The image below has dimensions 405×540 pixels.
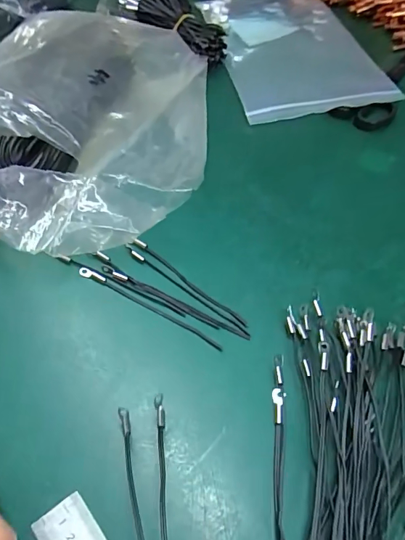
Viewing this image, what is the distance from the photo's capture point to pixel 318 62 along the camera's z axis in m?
0.499

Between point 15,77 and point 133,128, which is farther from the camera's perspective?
point 133,128

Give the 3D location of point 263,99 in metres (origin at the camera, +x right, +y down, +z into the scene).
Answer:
(0.055, -0.167, 0.449)

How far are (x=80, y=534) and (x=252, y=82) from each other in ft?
1.441

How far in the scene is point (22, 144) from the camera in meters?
0.354

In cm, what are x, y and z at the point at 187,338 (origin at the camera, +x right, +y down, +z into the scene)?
(-1.4, 5.2, 30.7)

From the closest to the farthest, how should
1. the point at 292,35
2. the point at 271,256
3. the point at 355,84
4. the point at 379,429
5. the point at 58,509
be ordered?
the point at 58,509 → the point at 379,429 → the point at 271,256 → the point at 355,84 → the point at 292,35

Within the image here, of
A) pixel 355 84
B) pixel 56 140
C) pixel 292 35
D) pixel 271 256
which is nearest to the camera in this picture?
pixel 56 140

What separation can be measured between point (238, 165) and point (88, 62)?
0.158m

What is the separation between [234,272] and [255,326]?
51 millimetres

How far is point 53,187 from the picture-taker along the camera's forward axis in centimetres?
32.4

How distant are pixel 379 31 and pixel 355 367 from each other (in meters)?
0.443

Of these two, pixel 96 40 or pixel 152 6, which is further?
pixel 152 6

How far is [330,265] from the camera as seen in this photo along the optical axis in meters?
0.350

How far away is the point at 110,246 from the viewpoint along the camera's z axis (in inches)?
13.12

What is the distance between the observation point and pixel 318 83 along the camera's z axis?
1.535 feet

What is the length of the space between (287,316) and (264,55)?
33.1cm

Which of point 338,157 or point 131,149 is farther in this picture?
point 338,157

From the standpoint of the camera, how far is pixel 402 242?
36.8 cm

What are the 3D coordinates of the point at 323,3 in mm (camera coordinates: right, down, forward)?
(140, -323, 575)

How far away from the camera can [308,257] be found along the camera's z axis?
35.4 centimetres

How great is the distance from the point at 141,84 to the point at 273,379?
33.6 cm

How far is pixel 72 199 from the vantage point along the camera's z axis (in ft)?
1.070
